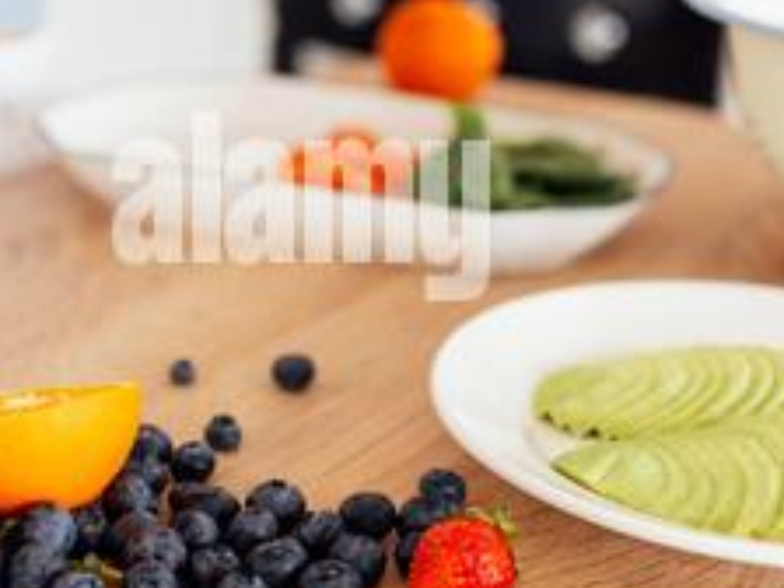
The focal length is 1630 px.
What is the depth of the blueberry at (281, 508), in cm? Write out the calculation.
Edge pixels: (257, 484), (302, 520)
Real span ~ 2.7 cm
Span in pixels = sqrt((302 - 257)**2 + (520 - 484)**2) = 58 px
Depth = focal length * real span / span in pixels = 1630 * 2.7 / 58 = 75.9 cm
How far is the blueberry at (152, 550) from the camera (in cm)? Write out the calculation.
Edge pixels: (125, 548), (186, 548)
Real span ~ 2.7 cm
Span in pixels = 186 - 125 = 61 px
Depth = focal length * real span / span in pixels = 1630 * 2.7 / 61 = 72.1 cm
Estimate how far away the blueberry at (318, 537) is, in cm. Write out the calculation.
Edge pixels: (294, 532), (342, 532)
Real span ~ 2.2 cm
Span in pixels = 342 - 294 = 48 px
Depth = focal length * real span / span in pixels = 1630 * 2.2 / 48 = 74.7 cm
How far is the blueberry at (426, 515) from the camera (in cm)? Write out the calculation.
Edge pixels: (398, 514), (456, 508)
Real span ~ 2.8 cm
Span in pixels = sqrt((456 - 398)**2 + (514 - 508)**2) = 58 px
Depth = focal length * real span / span in pixels = 1630 * 2.8 / 58 = 78.7 cm
